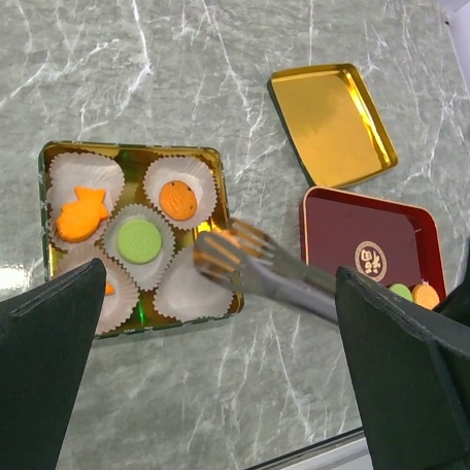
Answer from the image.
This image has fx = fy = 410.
need distance the red tray at pixel (385, 238) to the gold tin at pixel (324, 104)
A rough figure will do. Spell it out.

Twenty-one centimetres

the orange swirl cookie at pixel (177, 201) vs the gold tin at pixel (324, 104), which is further away

The gold tin

What's the orange swirl cookie at pixel (177, 201)'s width? A rough figure will do. Spell it out.

Four centimetres

The red tray — depth? A rough figure will do. Spell it out.

Fifty-six centimetres

